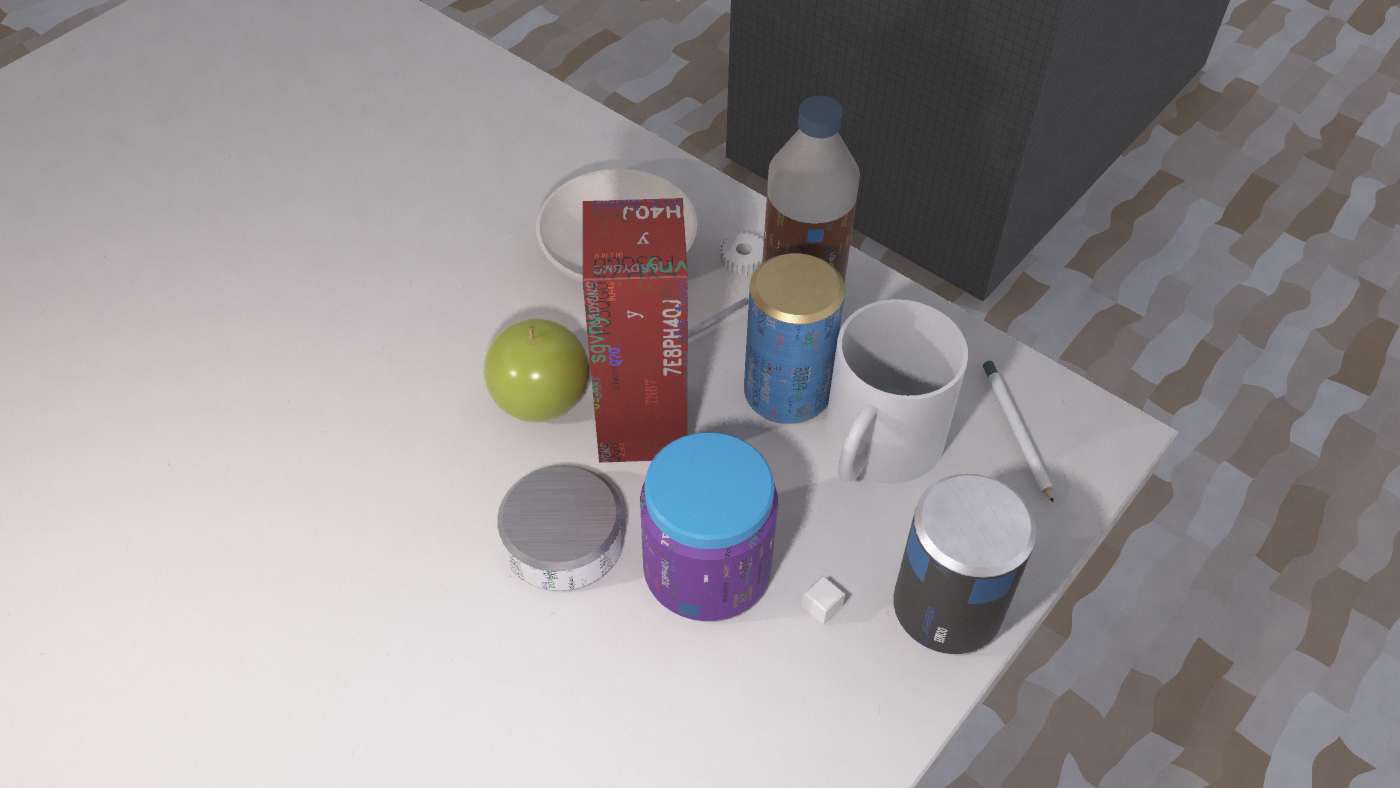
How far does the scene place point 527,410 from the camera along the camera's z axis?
36.33 inches

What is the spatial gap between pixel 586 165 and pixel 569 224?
87 mm

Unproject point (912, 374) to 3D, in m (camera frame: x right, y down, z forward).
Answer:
(0.159, -0.015, 0.961)

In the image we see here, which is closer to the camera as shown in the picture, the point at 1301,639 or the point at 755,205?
the point at 755,205

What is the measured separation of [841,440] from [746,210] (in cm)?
27.1

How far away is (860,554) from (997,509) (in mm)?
134

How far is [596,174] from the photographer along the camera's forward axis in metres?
1.080

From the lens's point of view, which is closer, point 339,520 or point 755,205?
point 339,520

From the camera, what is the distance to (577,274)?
3.308ft

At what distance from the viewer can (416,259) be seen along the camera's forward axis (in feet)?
3.494

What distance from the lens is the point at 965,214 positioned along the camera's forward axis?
1.977 meters

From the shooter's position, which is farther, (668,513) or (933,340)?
(933,340)

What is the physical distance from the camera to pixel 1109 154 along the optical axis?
2.226 m

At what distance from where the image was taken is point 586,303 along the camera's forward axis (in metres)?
0.803

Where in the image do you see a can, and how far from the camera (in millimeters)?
[792,337], 881 millimeters

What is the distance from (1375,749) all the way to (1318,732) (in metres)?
0.069

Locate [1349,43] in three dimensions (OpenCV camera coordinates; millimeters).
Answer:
(1265, -683, 2504)

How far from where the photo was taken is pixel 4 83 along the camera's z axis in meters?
1.199

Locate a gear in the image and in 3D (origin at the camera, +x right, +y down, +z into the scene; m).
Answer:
[739, 246], at (0.033, -0.122, 1.067)
